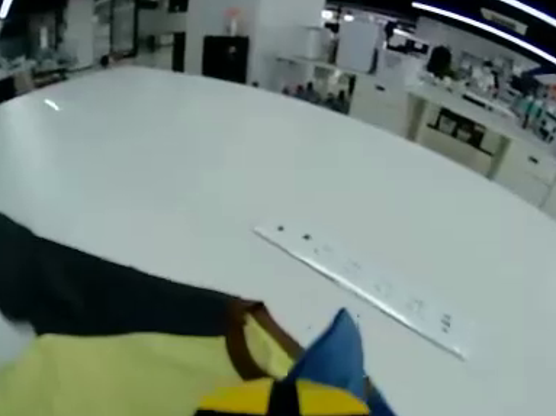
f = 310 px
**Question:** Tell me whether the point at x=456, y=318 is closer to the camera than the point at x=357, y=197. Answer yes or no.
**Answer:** yes

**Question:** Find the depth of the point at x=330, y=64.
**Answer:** Roughly 214.7 centimeters from the viewpoint.

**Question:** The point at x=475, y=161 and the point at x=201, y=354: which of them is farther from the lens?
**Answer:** Probably the point at x=475, y=161.

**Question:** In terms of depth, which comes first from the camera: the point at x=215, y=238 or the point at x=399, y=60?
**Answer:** The point at x=215, y=238, it seems.

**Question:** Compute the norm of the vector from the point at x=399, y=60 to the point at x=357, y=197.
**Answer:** That's roughly 187.9 centimeters.

